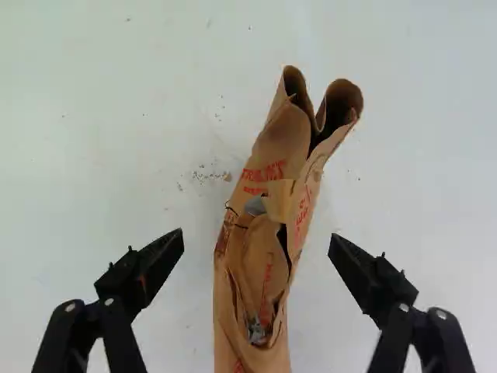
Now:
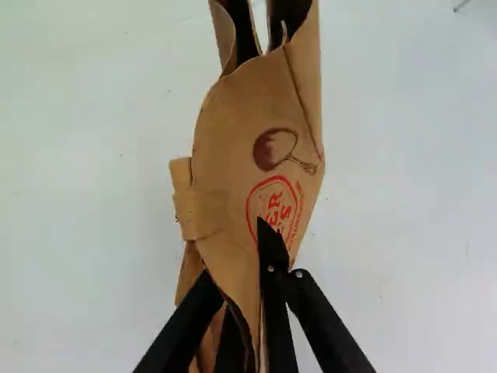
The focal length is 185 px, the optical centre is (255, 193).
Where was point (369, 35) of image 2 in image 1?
out of view
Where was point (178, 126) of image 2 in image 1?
[142, 72]
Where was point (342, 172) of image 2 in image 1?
[381, 141]
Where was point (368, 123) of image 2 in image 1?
[420, 69]
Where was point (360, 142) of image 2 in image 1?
[408, 97]
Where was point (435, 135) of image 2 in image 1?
out of view
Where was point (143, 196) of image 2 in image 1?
[94, 176]
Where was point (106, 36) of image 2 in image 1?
out of view
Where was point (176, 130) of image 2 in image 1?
[138, 78]
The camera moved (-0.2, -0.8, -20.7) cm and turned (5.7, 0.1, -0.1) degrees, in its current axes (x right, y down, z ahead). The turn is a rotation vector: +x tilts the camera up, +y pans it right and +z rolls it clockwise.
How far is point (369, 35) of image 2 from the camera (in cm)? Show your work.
Match in image 1: out of view, so can't triangulate
Depth ≈ 76.1 cm
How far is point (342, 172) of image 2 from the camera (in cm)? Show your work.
Match in image 1: (381, 141)
Lens distortion: small
With the camera's turn undone = (381, 141) rotated by (-5.7, -0.1, 0.1) degrees = (378, 161)
Disparity in x = 378 − 342 = 36 px
Pixels from centre = 378 − 255 = 123 px
Depth = (focal length × move right − pixels from centre × move ahead) ÷ disparity = (185 × (-0.2) − 123 × (-20.7)) ÷ 36 = (-37 − (-2546.1)) ÷ 36 = 2509.1 ÷ 36 = 69.7 cm
